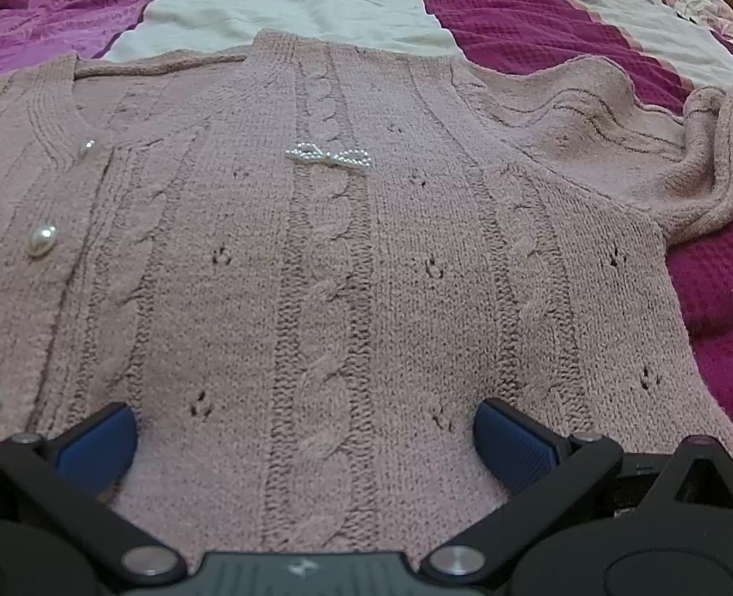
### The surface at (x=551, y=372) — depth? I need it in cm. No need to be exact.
14cm

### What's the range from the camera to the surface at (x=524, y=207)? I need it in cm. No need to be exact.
20cm

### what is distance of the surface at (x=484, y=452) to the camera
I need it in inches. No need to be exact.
5in

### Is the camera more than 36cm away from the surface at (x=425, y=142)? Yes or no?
no

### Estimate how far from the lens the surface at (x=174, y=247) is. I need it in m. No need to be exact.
0.17m

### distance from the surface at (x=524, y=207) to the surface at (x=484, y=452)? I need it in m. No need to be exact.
0.11m

